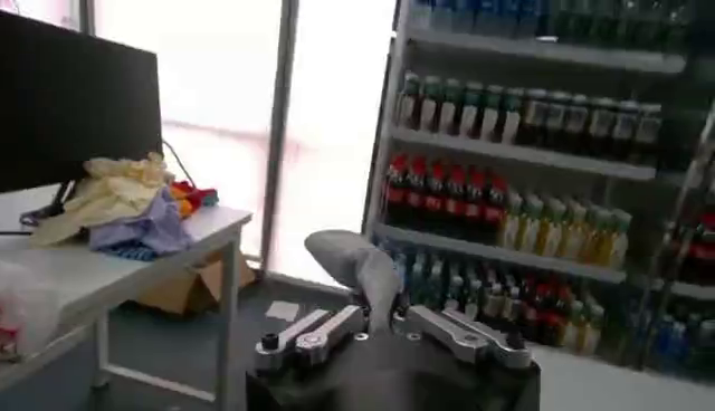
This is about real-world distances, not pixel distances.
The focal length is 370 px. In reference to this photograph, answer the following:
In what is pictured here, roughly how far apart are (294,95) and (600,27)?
1389 millimetres

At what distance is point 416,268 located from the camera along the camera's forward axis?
1.38 meters

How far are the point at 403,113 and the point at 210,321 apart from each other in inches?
52.23

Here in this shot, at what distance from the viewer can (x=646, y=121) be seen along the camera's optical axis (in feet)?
3.98

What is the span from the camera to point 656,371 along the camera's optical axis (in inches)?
49.33

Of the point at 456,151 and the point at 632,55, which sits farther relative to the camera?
the point at 456,151

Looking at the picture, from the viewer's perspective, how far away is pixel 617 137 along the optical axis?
1.24 metres

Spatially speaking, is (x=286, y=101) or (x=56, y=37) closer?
(x=56, y=37)

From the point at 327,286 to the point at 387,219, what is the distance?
92.1cm

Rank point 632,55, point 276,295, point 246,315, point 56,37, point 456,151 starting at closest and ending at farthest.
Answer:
point 56,37 → point 632,55 → point 456,151 → point 246,315 → point 276,295

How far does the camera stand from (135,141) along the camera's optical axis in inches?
40.11

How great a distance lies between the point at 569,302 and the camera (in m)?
1.33

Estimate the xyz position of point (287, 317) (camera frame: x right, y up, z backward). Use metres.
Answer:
(-0.364, -0.552, -1.892)

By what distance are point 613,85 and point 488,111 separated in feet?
1.81

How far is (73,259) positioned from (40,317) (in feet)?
0.87

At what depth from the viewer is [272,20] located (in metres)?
1.95

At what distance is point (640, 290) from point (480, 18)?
1059 millimetres

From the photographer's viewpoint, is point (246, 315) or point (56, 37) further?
point (246, 315)

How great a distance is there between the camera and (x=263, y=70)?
201.2 cm

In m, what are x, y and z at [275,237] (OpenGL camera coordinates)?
(-0.488, -0.158, -2.167)

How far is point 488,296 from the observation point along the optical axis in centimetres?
135.6

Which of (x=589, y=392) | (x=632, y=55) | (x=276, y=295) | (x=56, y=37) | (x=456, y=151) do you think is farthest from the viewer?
(x=276, y=295)

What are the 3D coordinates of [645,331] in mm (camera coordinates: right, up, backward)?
(941, -397, -1199)
